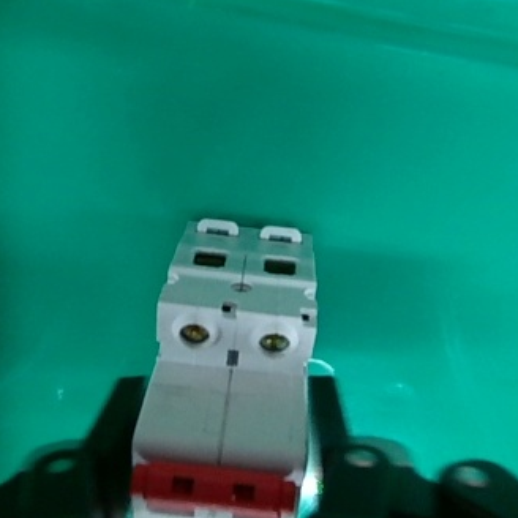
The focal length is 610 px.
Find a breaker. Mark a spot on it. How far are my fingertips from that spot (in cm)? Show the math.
Where the fingertips would meet: at (225, 408), depth: about 16.4 cm
Breaker: at (221, 428), depth: about 12.6 cm
Ahead = object depth - fingertip depth = 12.6 - 16.4 = -3.8 cm
Right of the fingertips: about 0.2 cm
Down from the fingertips: about -1.0 cm
Straight-line distance = sqrt(ahead^2 + right^2 + down^2) = sqrt((-3.8)^2 + 0.2^2 + (-1.0)^2) = 3.9 cm
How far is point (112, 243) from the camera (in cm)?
17.9
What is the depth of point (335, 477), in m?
0.11
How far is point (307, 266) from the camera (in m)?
0.16
